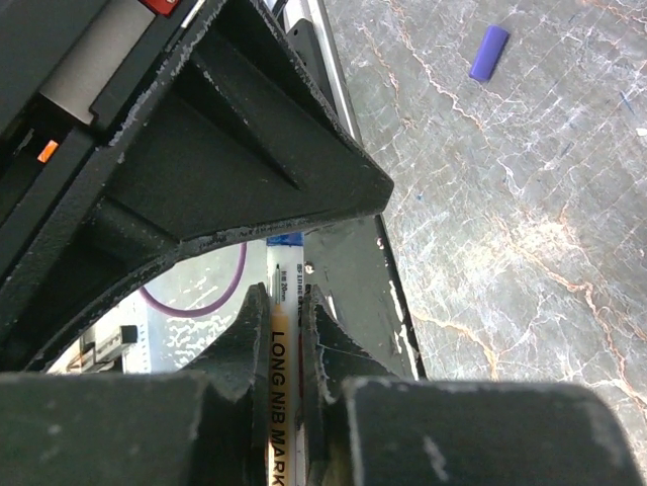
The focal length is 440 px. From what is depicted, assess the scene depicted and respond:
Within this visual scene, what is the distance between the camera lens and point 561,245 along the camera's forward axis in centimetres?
24.4

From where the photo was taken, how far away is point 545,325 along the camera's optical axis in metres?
0.25

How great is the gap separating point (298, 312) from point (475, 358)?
0.19 meters

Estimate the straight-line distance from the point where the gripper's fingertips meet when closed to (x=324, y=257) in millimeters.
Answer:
225

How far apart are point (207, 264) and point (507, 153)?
36.7 cm

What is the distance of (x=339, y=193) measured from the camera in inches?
5.14

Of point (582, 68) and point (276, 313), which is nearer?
point (276, 313)

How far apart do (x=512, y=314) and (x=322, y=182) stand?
0.602 feet

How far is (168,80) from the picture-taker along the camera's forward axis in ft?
0.28

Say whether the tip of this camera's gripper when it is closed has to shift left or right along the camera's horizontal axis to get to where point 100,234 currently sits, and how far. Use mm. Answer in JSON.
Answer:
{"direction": "left", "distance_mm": 33}

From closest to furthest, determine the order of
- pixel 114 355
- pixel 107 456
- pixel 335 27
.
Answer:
pixel 107 456
pixel 335 27
pixel 114 355

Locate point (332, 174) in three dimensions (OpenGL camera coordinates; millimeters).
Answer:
(2, 20, -129)

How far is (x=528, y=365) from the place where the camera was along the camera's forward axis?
9.94 inches

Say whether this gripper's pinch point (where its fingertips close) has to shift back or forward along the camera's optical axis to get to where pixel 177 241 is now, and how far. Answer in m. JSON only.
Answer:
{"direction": "back", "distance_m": 0.057}

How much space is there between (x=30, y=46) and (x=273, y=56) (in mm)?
58

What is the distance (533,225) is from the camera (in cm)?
25.6

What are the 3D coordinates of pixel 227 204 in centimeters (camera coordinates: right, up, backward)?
(-2.3, 0.9, -10.5)

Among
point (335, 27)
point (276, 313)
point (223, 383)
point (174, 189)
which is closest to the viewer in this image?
point (223, 383)

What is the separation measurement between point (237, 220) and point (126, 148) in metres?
0.03

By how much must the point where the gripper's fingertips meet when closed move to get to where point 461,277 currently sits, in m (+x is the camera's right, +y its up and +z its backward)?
(0.100, -0.005, -0.137)

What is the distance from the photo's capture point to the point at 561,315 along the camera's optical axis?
0.24 metres

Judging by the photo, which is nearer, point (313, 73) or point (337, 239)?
point (337, 239)

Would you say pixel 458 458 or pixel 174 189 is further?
pixel 174 189

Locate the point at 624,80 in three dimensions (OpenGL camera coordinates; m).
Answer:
(0.151, 0.082, -0.229)

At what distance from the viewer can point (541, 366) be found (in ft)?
0.81

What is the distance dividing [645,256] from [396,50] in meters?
0.22

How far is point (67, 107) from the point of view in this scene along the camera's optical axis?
74 mm
